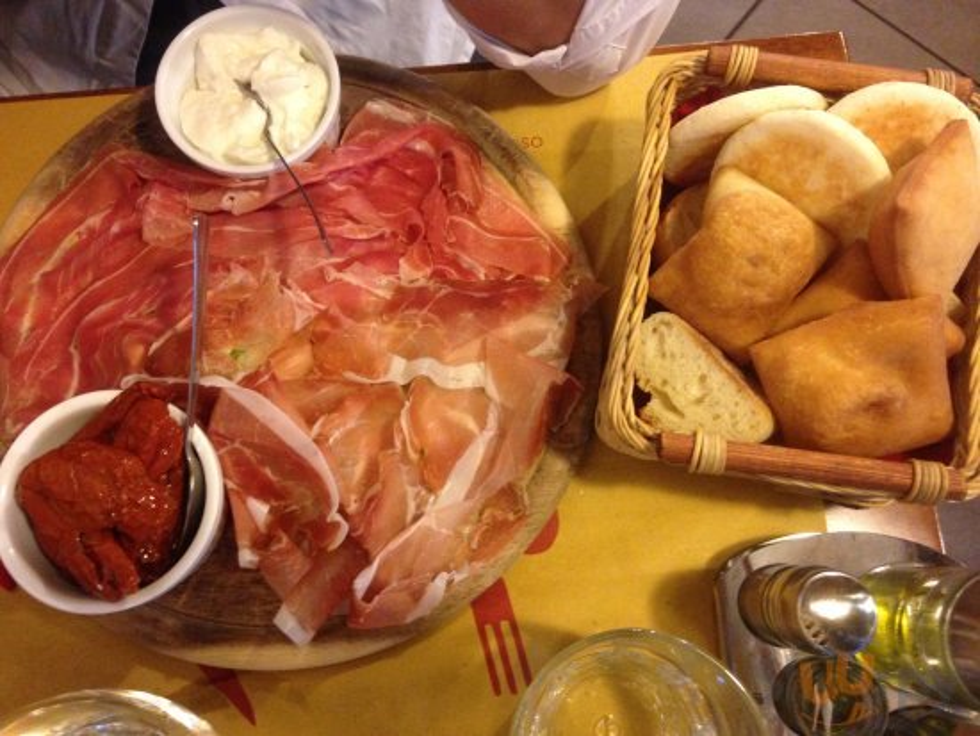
Length of the metal spoon in bowl near (193, 382) (longest side)? 155 mm
Tell me the actual length of the sliced bread half. 78 mm
Exceeds 40 mm in width: the white ceramic bowl near (237, 24)? True or false? True
